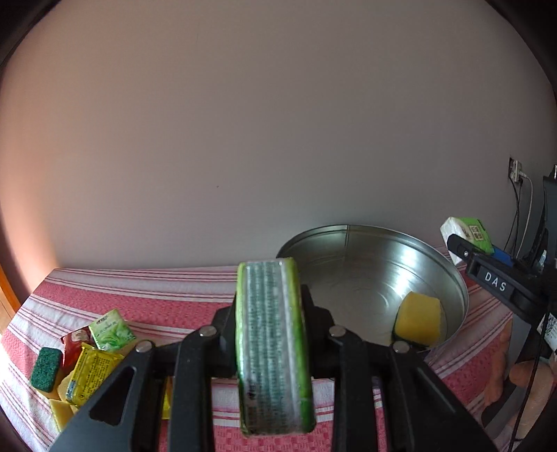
(1) Which has the larger depth value, the spot at pixel column 201, row 334 or the spot at pixel column 212, row 96?
(A) the spot at pixel column 201, row 334 (B) the spot at pixel column 212, row 96
Solution: B
(2) What's the distance from my viewpoint to the spot at pixel column 132, row 195?
(A) 79.9 cm (B) 131.5 cm (C) 48.6 cm (D) 29.5 cm
Solution: D
(3) Find the distance between the spot at pixel column 252, row 121 and the camera.
(A) 15.2 cm (B) 27.1 cm
Solution: B
(4) Tell which is farther away: the spot at pixel column 434, row 158 or the spot at pixel column 311, row 61.
(A) the spot at pixel column 311, row 61 (B) the spot at pixel column 434, row 158
Solution: B
(5) Estimate depth: the spot at pixel column 135, row 131.
(A) 41.0 cm (B) 66.7 cm (C) 25.2 cm
Solution: C
